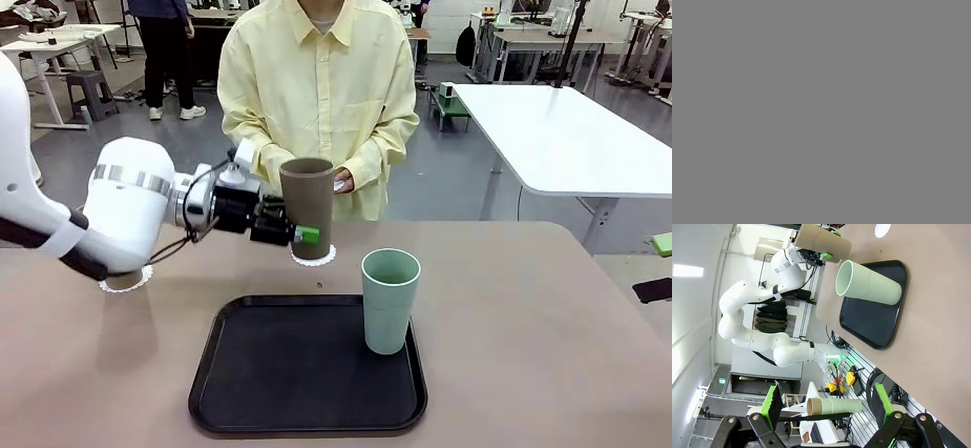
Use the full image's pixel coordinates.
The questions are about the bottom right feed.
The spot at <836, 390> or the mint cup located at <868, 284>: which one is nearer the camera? The mint cup located at <868, 284>
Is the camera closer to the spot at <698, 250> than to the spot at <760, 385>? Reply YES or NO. YES
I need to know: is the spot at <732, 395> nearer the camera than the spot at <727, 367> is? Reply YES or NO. YES
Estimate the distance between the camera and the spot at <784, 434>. ~2.97 metres
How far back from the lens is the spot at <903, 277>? ~0.40 metres
